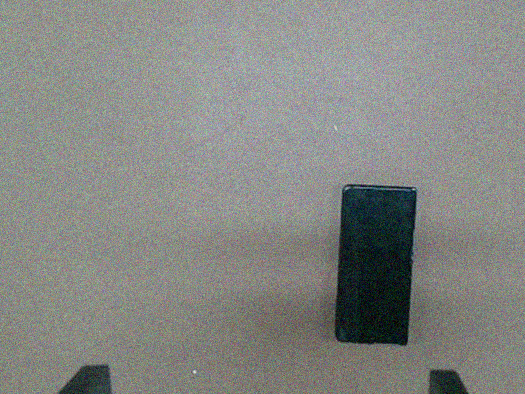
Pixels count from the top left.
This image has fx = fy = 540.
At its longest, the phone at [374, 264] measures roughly 6.1 in.
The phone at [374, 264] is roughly 2.8 in across.
